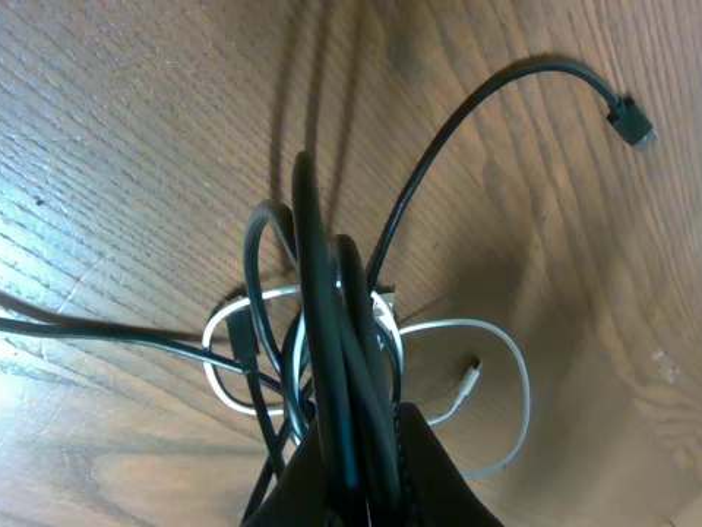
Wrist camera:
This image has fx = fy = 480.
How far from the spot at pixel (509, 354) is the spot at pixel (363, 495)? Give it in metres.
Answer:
0.274 m
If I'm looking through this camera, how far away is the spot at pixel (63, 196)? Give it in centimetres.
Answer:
16.0 cm
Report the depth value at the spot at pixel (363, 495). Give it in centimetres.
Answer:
6.7 cm
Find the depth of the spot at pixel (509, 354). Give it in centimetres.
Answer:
31.8 cm
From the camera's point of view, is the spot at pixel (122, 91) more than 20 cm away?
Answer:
no
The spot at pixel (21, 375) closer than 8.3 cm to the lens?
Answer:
no
